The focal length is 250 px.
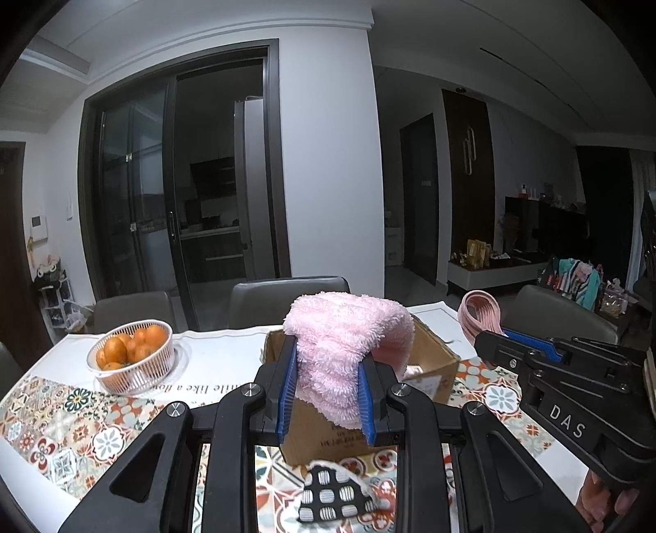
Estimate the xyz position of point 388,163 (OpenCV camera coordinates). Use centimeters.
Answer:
(93.1, -169.4, 334.5)

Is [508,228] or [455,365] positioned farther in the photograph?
[508,228]

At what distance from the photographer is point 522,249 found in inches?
93.56

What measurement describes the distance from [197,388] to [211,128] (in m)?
3.534

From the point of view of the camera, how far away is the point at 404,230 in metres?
3.562

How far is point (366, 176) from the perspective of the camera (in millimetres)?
1387

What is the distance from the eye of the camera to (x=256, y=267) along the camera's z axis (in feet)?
5.405

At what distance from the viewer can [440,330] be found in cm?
60.2

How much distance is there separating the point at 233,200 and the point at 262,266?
2074mm

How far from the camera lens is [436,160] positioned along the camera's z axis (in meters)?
2.422

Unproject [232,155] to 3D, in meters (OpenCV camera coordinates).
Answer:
(-1.246, -1.666, 2.956)

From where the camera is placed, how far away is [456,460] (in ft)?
0.188

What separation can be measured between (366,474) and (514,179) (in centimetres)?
340.1

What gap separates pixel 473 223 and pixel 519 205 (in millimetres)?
723

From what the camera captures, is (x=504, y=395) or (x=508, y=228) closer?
(x=504, y=395)

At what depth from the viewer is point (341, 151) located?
52.06 inches

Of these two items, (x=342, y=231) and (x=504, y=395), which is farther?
(x=342, y=231)

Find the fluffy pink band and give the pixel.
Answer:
(347, 339)
